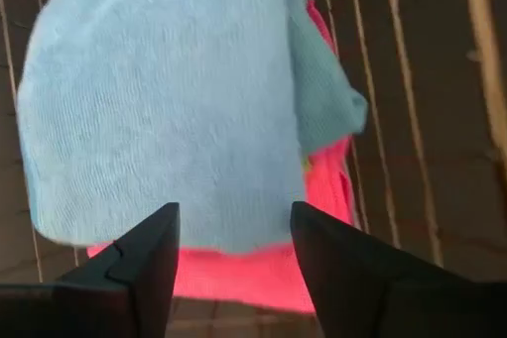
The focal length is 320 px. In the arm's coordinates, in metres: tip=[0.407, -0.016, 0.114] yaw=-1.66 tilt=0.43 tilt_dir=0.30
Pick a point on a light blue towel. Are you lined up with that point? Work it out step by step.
Light blue towel: pixel (156, 110)
Going straight down, the gripper lands at: (242, 211)
Gap right in the picture ≈ -0.037 m
Gap up in the picture ≈ 0.043 m
Picture right, in the arm's axes = (cos(yaw), sin(yaw)) = (cos(-1.66), sin(-1.66)) = (-0.089, -0.996)
Picture up, in the arm's axes = (-sin(yaw), cos(yaw)) = (0.996, -0.089)
Move = gap right × picture right + gap up × picture up = -0.037 × (-0.089, -0.996) + 0.043 × (0.996, -0.089) = (0.046, 0.033) m
New position = tip + move = (0.407, -0.016) + (0.046, 0.033) = (0.453, 0.017) m
Distance to move = √(0.046² + 0.033²) = 0.057 m
Lined up (within 0.02 m)? 0.057 ≥ 0.02, so no
